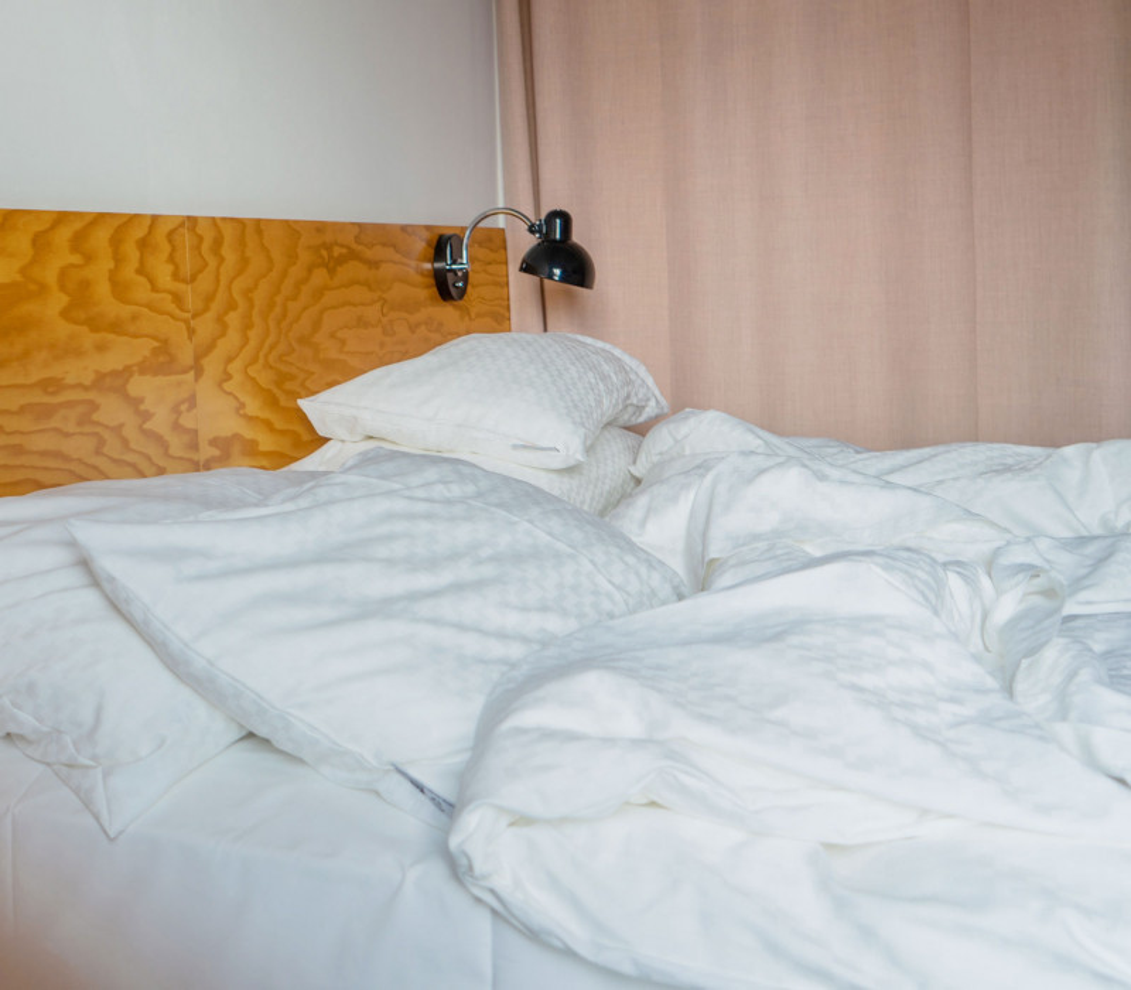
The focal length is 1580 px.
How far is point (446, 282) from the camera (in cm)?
273.4
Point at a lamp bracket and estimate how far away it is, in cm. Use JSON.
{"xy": [458, 253], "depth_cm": 275.9}
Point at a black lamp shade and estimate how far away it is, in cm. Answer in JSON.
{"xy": [559, 255], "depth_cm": 271.9}
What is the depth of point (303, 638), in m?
1.687
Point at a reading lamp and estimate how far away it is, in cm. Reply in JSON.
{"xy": [533, 262], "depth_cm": 270.7}
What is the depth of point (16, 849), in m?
1.702
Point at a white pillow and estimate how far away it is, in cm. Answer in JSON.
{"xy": [373, 607], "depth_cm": 171.9}
